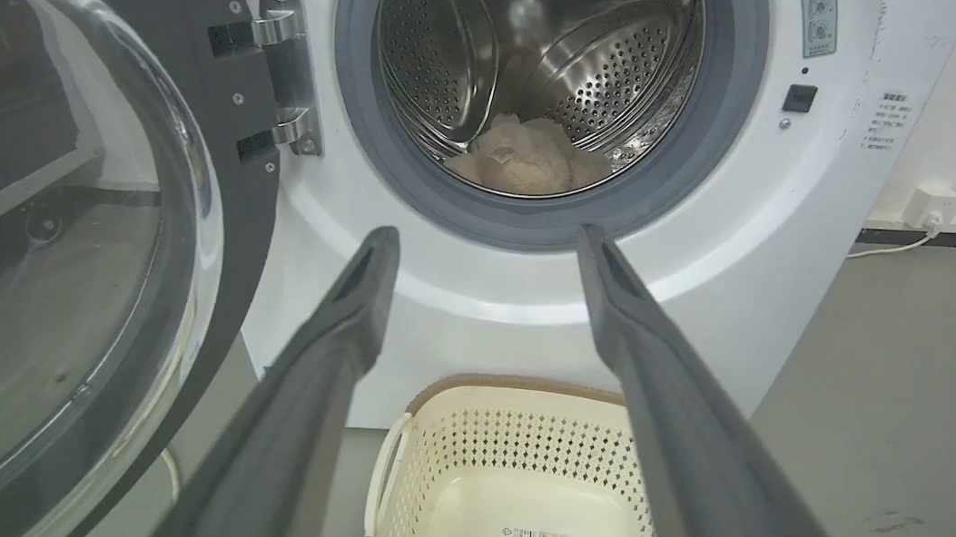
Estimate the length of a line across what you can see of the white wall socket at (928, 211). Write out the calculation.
True span: about 10.4 cm
Endpoints: (920, 227), (943, 187)
Span in pixels = sqrt((943 - 920)^2 + (227 - 187)^2) = 46 px
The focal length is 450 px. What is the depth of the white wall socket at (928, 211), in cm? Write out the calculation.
Distance = focal length * true span / span in pixels = 450 * 10.4 / 46 = 101.7 cm
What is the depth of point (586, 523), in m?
0.510
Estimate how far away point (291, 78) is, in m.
0.353
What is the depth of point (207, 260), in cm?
22.9
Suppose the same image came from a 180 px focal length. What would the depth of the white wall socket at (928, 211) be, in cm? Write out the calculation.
Distance = focal length * true span / span in pixels = 180 * 10.4 / 46 = 40.7 cm
